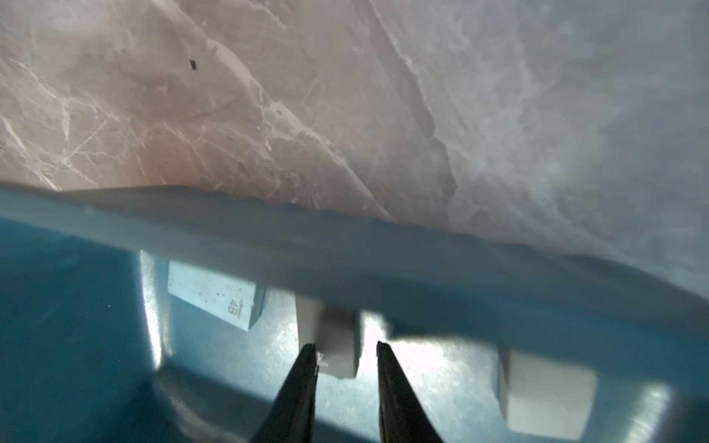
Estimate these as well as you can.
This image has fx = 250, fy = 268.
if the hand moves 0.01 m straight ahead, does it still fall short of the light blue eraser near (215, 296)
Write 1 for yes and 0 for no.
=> 1
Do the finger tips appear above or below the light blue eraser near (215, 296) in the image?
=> In the image, the finger tips are below the light blue eraser near (215, 296).
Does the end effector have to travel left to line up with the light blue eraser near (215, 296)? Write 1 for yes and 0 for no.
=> 1
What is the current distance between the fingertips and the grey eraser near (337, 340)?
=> It measures 0.007 m.
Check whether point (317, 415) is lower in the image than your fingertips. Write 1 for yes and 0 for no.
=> 1.
